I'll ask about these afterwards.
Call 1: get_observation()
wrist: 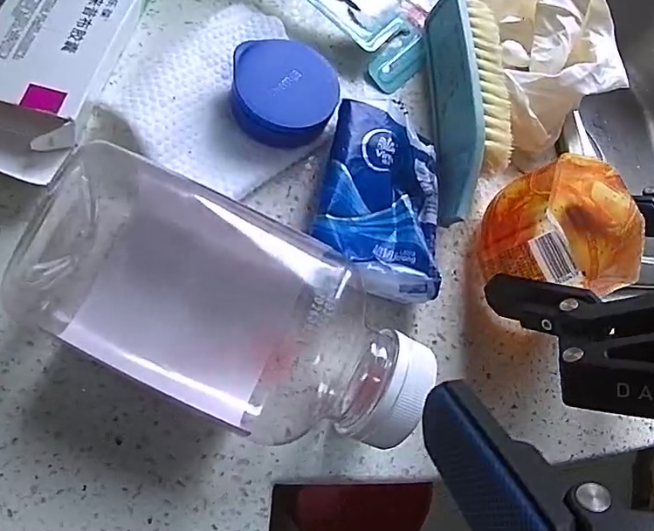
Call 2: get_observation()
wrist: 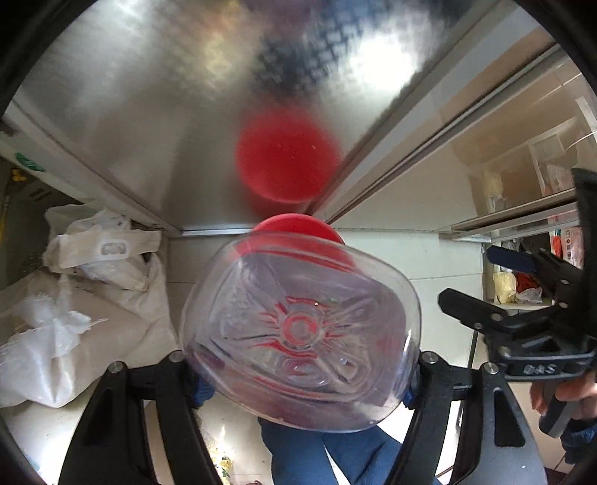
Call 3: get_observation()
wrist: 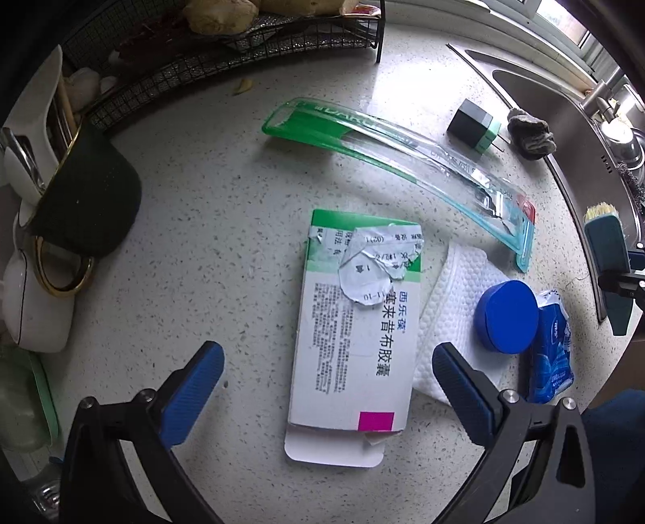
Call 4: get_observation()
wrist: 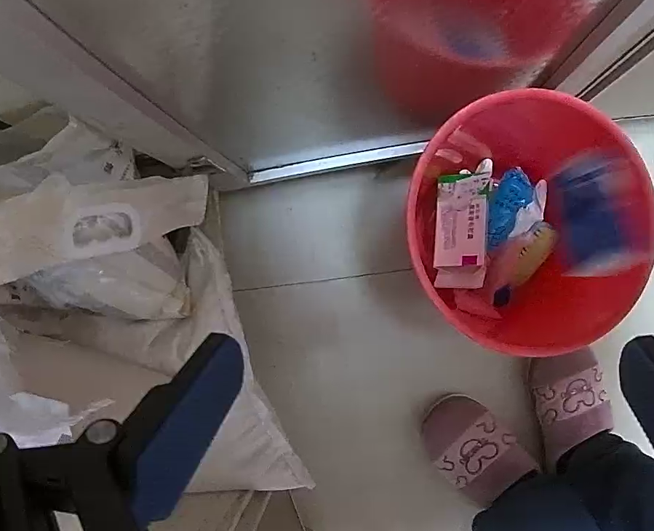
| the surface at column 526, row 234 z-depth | 47cm. |
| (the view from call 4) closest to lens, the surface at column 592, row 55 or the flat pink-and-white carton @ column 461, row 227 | The surface at column 592, row 55. |
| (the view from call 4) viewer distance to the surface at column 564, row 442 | 49cm. |
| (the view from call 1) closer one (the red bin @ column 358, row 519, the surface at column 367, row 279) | The surface at column 367, row 279. |
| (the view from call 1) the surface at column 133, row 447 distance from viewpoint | 18cm. |
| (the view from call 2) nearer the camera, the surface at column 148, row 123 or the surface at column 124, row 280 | The surface at column 148, row 123. |
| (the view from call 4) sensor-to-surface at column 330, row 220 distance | 57cm. |
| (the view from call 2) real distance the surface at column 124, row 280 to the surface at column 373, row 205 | 56cm. |
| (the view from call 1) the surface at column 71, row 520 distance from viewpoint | 16cm. |
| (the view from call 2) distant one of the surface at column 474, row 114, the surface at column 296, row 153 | The surface at column 296, row 153. |
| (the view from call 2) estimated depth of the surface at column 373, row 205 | 46cm. |
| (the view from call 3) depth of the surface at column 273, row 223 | 15cm. |
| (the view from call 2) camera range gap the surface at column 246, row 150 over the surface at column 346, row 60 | 12cm. |
